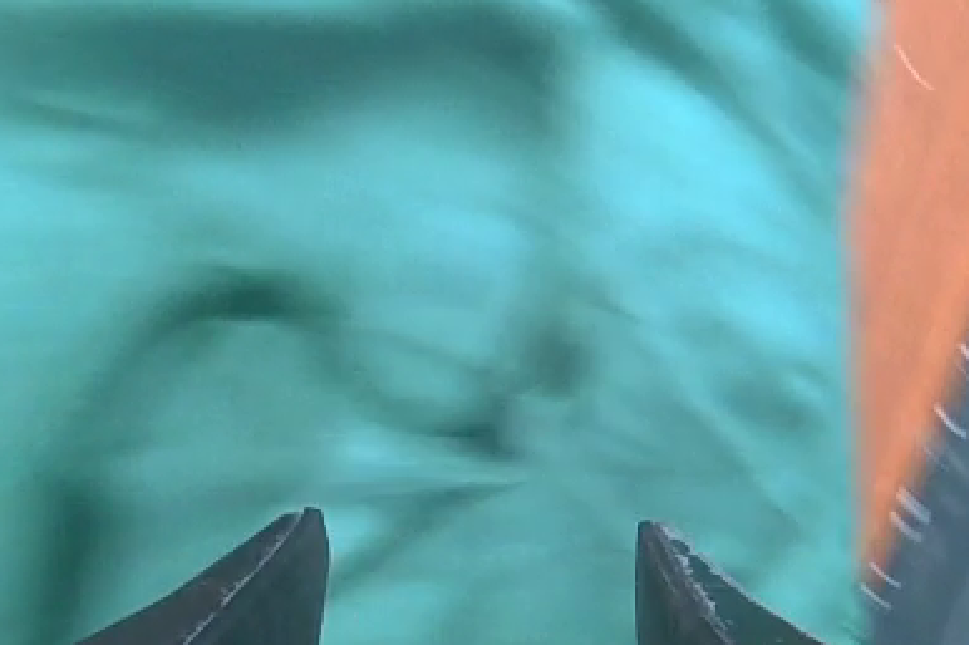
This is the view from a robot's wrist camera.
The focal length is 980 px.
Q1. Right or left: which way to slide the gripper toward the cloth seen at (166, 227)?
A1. Left

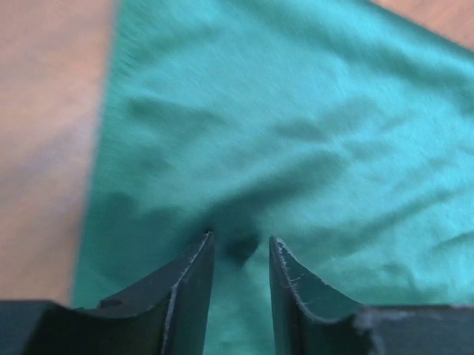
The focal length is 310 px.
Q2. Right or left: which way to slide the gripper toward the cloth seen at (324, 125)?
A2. Right

